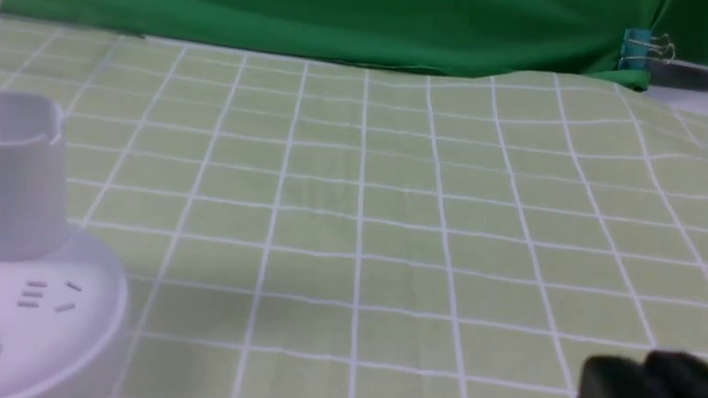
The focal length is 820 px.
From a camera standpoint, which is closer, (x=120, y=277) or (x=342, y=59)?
(x=120, y=277)

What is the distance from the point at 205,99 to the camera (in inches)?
18.86

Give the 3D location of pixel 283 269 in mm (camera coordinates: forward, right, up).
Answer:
(357, -30, -30)

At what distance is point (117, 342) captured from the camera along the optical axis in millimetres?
285

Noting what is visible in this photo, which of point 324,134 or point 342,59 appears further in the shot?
point 342,59

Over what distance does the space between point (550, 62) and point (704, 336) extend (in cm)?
25.9

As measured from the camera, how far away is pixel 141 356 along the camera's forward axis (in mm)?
303

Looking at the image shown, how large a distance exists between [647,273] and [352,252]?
0.137 meters

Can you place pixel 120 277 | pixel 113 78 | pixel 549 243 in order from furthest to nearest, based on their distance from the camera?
pixel 113 78 → pixel 549 243 → pixel 120 277

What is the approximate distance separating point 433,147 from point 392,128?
2.9 cm

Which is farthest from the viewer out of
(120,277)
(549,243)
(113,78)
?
(113,78)

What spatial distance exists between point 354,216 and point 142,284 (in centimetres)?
11.1

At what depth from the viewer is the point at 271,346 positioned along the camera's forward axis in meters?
0.316

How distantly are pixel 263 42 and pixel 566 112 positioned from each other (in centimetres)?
20.3

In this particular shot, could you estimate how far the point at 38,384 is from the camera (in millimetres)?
254

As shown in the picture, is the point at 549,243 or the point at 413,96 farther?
the point at 413,96

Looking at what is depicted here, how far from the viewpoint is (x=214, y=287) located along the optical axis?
34.2 cm

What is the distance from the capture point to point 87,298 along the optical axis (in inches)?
11.24

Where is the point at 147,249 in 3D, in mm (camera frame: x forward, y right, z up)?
(357, -90, -22)

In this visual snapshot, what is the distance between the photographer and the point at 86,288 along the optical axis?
0.948 ft

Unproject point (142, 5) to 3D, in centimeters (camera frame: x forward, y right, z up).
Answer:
(54.7, -14.0, 12.9)

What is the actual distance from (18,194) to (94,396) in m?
0.074

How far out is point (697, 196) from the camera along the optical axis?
44.4 cm
